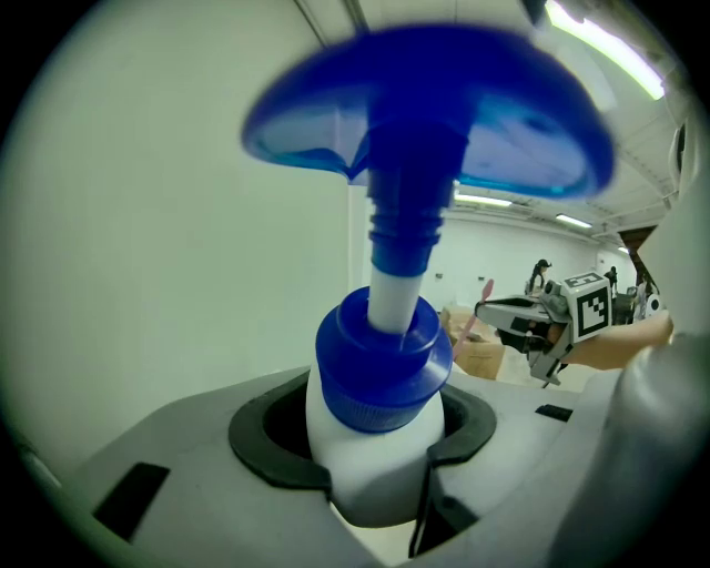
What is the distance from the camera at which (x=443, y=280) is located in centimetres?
400.7

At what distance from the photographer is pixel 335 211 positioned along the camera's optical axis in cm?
101.4

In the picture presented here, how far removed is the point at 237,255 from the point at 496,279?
5.117 metres

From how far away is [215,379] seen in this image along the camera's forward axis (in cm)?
35.0

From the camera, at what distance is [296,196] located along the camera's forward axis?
64.8 cm

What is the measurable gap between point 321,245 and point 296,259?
228 millimetres

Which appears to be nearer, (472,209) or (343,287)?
(343,287)

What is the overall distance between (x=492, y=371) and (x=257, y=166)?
2472mm

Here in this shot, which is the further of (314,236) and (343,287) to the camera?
(343,287)

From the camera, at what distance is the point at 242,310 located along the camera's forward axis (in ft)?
1.495

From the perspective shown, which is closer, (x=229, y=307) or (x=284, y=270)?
(x=229, y=307)

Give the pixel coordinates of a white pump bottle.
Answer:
(376, 448)

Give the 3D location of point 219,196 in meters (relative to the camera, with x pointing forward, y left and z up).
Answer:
(0.336, 0.360, 0.229)

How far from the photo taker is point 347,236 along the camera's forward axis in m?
1.192

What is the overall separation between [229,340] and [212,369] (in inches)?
3.87

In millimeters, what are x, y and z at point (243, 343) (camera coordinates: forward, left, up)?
(459, 361, -190)

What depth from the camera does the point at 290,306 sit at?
27.31 inches

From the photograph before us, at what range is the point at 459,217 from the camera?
3.467 meters
